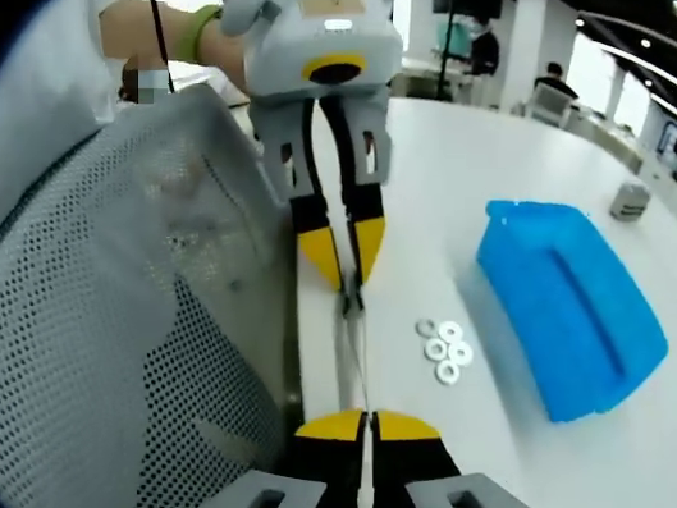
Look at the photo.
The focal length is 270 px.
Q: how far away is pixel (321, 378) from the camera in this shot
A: The camera is separated from pixel (321, 378) by 149 mm.
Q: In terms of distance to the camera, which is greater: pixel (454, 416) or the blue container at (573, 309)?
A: Looking at pixel (454, 416) and the blue container at (573, 309), the one further back is the blue container at (573, 309).
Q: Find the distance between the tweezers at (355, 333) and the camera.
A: The distance between the lens and the tweezers at (355, 333) is 170 mm.
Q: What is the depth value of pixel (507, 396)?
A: Pixel (507, 396) appears at a camera distance of 129 mm.
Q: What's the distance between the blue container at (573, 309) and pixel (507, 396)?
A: The real-world distance between the blue container at (573, 309) and pixel (507, 396) is approximately 112 mm.
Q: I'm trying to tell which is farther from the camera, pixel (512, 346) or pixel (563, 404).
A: Ranking pixel (512, 346) and pixel (563, 404) by depth, the farther comes out as pixel (512, 346).
